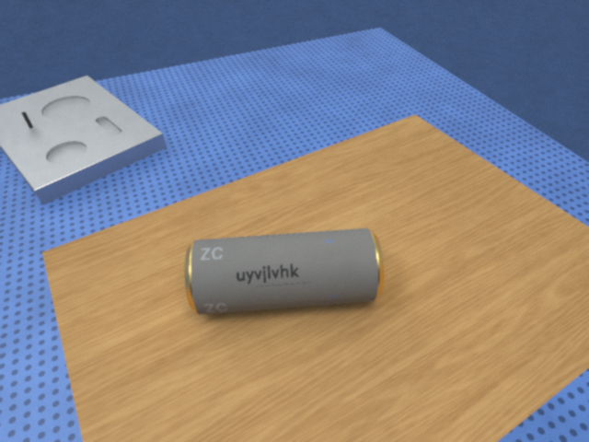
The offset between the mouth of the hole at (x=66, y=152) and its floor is 0.4 centimetres.
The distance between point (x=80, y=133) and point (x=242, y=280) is 29.5 centimetres.
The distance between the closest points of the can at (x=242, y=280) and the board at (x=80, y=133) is 17.4 centimetres.
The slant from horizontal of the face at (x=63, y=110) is 0°.
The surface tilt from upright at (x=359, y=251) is 71°.
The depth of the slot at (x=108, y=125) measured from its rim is 0.4 centimetres.
